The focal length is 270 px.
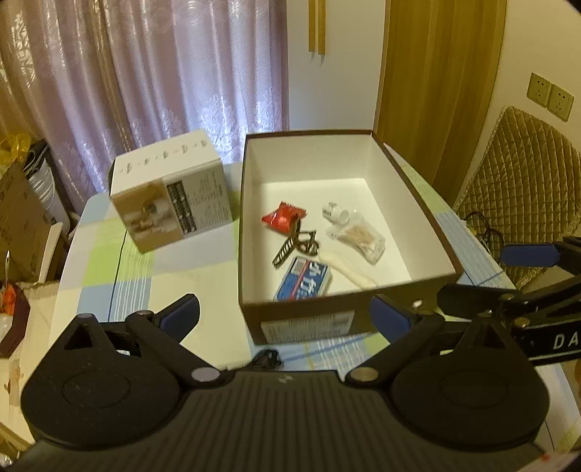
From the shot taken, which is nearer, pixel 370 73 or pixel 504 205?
pixel 370 73

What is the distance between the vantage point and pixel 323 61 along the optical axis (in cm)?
81.6

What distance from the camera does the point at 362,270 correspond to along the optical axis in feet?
1.320

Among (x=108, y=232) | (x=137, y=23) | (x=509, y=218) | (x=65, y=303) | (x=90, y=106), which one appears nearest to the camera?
(x=65, y=303)

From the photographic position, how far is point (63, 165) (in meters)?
1.118

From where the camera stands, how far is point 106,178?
1.254 m

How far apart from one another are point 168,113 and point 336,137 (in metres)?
1.095

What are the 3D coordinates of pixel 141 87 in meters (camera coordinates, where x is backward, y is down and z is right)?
(-1.063, -0.712, -0.716)

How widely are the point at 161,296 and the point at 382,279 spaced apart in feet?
1.110

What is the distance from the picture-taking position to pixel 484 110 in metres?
0.694

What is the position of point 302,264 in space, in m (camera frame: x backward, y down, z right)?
(-0.378, 0.046, 0.024)

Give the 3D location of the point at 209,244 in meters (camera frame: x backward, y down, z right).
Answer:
(-0.447, 0.022, -0.129)

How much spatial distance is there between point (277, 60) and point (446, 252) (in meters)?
1.283

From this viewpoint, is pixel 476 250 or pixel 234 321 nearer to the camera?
pixel 234 321

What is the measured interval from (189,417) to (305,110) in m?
1.234

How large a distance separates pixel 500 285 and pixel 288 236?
1.304 feet

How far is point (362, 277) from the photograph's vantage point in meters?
0.382

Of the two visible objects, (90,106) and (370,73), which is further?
(90,106)

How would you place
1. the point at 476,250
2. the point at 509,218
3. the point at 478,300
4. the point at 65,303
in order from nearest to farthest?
the point at 478,300
the point at 65,303
the point at 476,250
the point at 509,218

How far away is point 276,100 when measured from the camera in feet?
4.409

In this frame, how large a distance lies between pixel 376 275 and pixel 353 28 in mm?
663

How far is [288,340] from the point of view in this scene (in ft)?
1.028

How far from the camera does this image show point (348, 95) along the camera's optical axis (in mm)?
743
